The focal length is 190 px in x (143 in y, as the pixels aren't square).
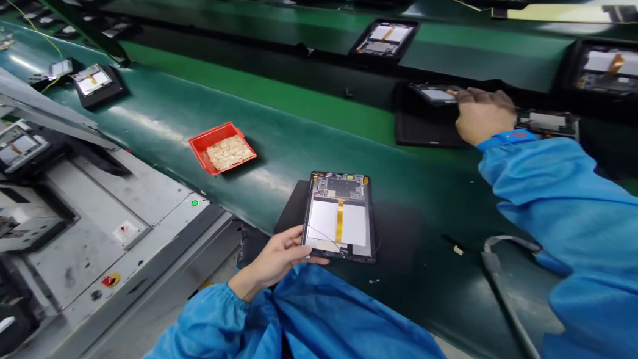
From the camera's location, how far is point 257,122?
49.6 centimetres

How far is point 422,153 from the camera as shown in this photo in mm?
471

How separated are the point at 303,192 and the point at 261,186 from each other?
109 millimetres

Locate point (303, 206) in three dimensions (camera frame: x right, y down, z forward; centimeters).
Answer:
(-3.4, 7.1, 39.3)

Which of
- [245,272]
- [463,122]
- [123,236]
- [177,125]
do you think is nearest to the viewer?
[245,272]

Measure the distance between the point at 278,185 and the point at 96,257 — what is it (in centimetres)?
53.9

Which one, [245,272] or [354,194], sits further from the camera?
[354,194]

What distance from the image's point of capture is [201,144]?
1.506ft

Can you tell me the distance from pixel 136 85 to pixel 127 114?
0.573ft

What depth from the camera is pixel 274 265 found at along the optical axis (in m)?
0.321

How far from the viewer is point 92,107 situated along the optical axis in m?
0.530

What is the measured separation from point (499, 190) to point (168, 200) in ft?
2.268

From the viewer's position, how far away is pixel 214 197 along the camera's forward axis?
0.446 meters

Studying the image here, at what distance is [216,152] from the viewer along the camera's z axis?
460 millimetres

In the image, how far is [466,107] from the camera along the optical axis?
36.8cm

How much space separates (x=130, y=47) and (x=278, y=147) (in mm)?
971

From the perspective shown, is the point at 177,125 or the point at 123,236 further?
the point at 177,125

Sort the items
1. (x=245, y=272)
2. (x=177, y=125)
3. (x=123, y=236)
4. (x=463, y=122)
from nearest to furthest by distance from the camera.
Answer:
(x=245, y=272) < (x=463, y=122) < (x=123, y=236) < (x=177, y=125)

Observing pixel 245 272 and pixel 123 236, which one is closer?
pixel 245 272

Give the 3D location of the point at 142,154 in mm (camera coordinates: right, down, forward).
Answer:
(-504, -90, 472)

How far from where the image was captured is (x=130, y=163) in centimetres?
52.5

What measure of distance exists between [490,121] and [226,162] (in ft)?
1.720

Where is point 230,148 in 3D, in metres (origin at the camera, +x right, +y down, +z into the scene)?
(-0.227, -0.105, 0.459)
